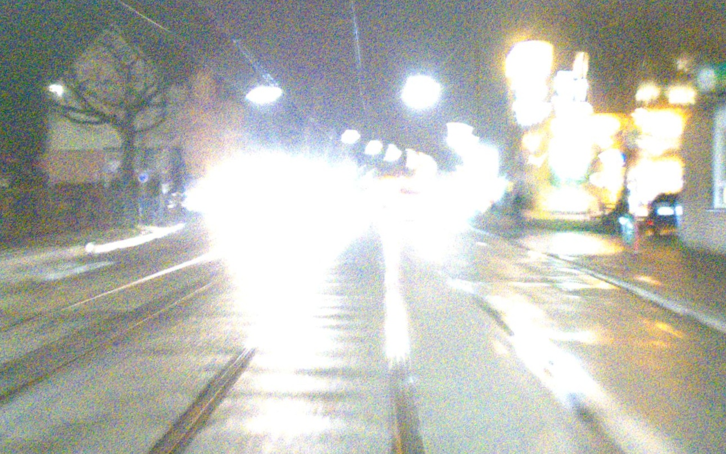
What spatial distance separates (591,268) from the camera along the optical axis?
61.1 feet

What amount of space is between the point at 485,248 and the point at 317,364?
174 feet

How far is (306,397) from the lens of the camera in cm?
731

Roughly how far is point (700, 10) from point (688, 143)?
43.1 ft

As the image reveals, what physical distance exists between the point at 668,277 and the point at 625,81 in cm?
2051

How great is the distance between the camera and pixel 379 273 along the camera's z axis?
18054mm

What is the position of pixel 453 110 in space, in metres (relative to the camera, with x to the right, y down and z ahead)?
(6.09, -7.45, 60.61)

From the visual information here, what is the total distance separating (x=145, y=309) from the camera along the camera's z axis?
41.1 feet

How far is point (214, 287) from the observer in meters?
15.4

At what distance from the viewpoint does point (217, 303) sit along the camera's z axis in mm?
12974

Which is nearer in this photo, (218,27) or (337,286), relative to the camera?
(337,286)

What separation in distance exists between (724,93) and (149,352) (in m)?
16.9

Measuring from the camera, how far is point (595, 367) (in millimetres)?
7886

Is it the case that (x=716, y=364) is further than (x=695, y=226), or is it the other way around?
(x=695, y=226)

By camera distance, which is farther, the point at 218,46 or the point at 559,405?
the point at 218,46

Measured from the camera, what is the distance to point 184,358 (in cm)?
855

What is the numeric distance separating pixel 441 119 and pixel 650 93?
2818 centimetres

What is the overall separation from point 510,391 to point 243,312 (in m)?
5.60

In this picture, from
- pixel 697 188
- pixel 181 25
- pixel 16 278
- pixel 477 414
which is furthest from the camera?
pixel 181 25

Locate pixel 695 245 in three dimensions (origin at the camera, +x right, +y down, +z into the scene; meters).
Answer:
(8.36, 0.46, 22.49)

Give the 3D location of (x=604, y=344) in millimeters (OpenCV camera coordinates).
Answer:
(2570, 1195, 9590)

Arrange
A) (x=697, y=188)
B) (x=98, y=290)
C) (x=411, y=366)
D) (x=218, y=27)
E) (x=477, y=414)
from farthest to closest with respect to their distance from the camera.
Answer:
(x=218, y=27) → (x=697, y=188) → (x=98, y=290) → (x=411, y=366) → (x=477, y=414)

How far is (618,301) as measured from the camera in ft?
44.9
